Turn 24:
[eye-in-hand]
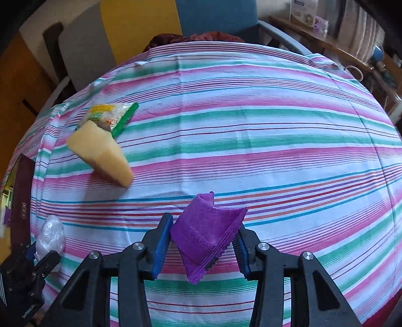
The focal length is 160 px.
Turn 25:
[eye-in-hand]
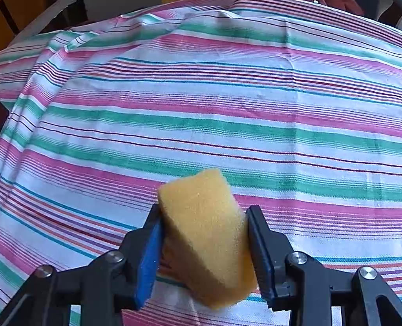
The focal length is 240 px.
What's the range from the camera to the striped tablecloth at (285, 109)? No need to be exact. 0.20 metres
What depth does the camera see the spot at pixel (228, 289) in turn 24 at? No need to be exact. 0.10 metres
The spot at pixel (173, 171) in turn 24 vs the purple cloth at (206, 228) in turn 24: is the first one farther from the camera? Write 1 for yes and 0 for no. 1
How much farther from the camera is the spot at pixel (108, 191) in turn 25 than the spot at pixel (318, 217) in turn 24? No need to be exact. 0.07 metres
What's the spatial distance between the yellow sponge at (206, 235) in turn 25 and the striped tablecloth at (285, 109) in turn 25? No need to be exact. 0.14 metres
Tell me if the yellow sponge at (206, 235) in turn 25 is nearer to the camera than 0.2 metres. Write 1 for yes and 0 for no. 1
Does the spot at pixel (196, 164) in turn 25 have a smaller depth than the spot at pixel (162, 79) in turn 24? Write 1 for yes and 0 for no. 1
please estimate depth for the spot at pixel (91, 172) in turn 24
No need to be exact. 0.17 metres
